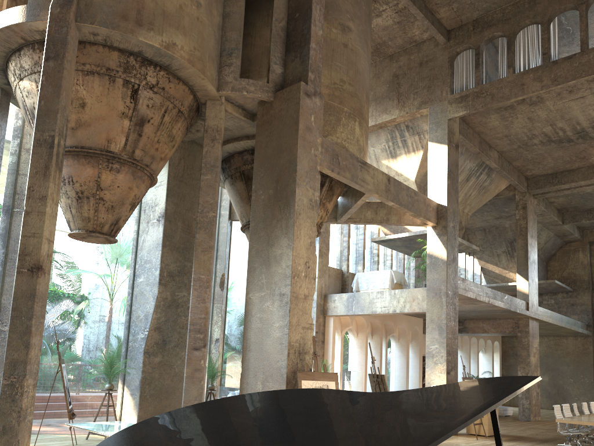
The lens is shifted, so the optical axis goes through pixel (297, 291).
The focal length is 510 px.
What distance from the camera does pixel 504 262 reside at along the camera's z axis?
26164 mm

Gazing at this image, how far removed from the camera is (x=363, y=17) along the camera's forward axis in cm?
1227

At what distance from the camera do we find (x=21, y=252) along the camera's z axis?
22.0 ft

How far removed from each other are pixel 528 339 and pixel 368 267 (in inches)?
1526

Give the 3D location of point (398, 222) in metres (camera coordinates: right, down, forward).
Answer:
(2.86, -1.95, 14.34)

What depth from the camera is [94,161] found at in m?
8.32

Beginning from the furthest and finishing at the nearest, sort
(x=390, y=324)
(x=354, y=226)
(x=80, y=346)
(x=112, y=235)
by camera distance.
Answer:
(x=354, y=226) > (x=80, y=346) > (x=390, y=324) > (x=112, y=235)

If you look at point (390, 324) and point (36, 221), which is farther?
point (390, 324)

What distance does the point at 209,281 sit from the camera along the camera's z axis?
884 cm

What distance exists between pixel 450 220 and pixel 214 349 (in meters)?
7.49

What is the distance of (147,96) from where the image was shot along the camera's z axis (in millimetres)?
8351

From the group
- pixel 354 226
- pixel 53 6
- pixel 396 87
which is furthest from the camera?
pixel 354 226

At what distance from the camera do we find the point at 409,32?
49.7ft

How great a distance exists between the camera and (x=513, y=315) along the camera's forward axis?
61.5 ft

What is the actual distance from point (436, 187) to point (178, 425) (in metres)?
13.9

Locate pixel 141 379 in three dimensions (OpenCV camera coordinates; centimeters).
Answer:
(-320, 179, 1046)

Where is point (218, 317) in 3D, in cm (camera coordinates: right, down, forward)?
(-217, 70, 1416)

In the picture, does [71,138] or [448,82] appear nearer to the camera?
[71,138]

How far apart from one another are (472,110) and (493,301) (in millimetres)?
5939

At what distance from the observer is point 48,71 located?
708cm

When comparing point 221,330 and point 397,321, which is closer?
point 221,330

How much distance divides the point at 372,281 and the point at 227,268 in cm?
498

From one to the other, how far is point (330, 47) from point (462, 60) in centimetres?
551
